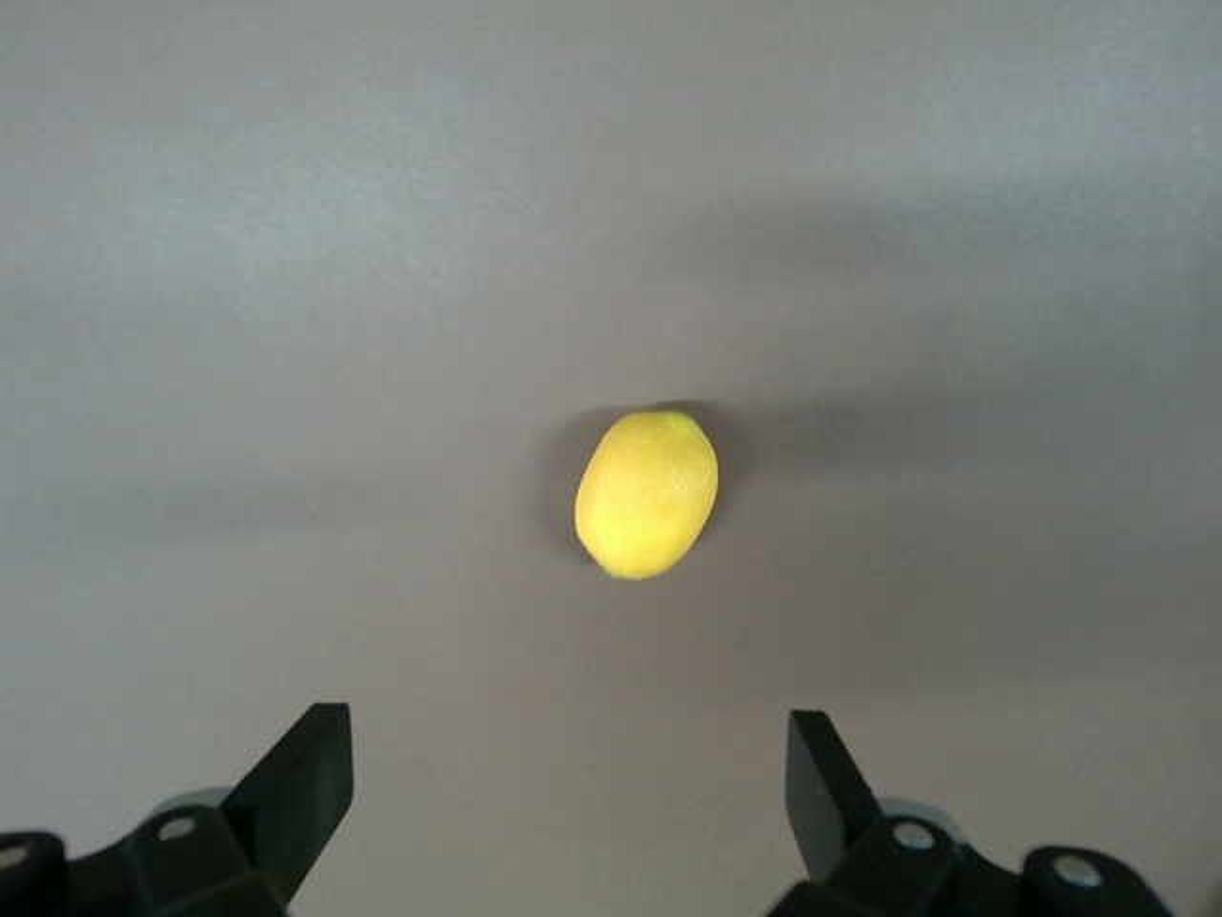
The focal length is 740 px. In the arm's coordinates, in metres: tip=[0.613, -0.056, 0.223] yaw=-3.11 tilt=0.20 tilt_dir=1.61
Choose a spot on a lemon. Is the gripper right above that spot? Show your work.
Lemon: at (646, 491)
Spot straight below the gripper: (592, 494)
Offset right in the picture ≈ 0.024 m
Offset up in the picture ≈ 0.004 m
Picture right, in the arm's axes = (cos(yaw), sin(yaw)) = (cos(-3.11), sin(-3.11)) = (-1.000, -0.032)
Picture up, in the arm's axes = (-sin(yaw), cos(yaw)) = (0.032, -1.000)
Move = offset right * picture right + offset up * picture up = 0.024 * (-1.000, -0.032) + 0.004 * (0.032, -1.000) = (-0.024, -0.005) m
New position = tip + move = (0.613, -0.056) + (-0.024, -0.005) = (0.589, -0.061) m
Length of the move = sqrt((-0.024)^2 + (-0.005)^2) = 0.025 m
Lined up (within 0.02 m)? 0.025 >= 0.02, so no
